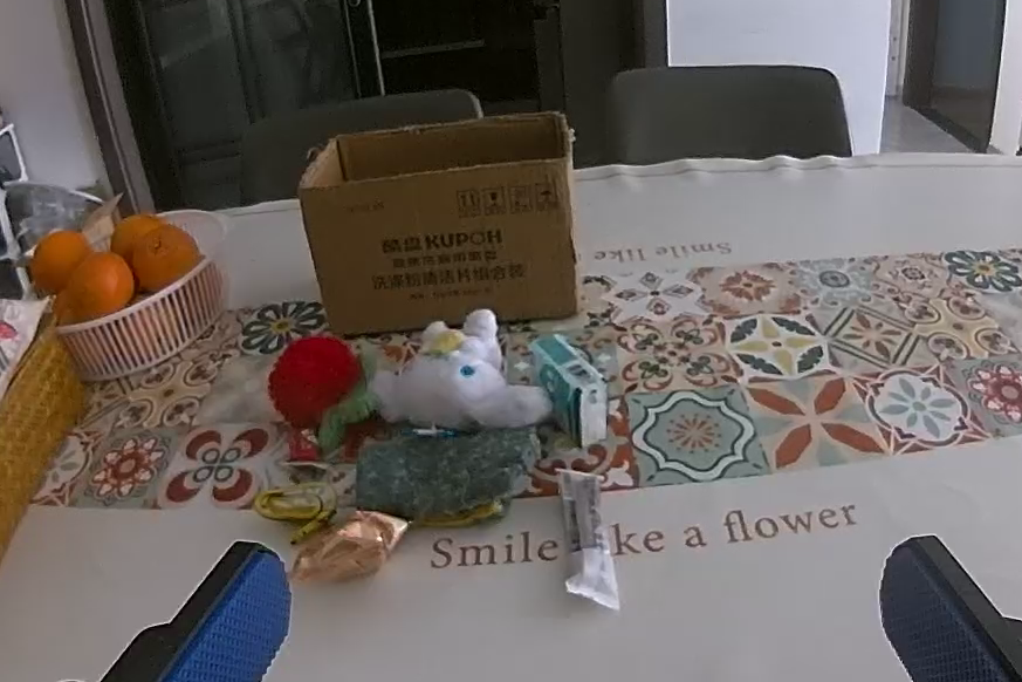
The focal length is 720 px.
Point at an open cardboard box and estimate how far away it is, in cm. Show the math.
Pixel: (443, 220)
Opposite edges: (307, 237), (573, 213)
Size in the image = √((573 - 307)² + (237 - 213)²) = 267 px
True size ≈ 23.0 cm
Depth = focal length × true size / size in the image = 720 × 23.0 / 267 = 62.0 cm
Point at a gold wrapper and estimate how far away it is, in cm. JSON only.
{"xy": [343, 548], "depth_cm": 39.1}
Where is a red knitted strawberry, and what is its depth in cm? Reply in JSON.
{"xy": [315, 376], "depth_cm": 51.4}
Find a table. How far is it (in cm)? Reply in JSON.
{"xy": [806, 656], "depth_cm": 36.0}
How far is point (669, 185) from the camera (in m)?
0.907
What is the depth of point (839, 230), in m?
0.780
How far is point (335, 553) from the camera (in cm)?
39.0
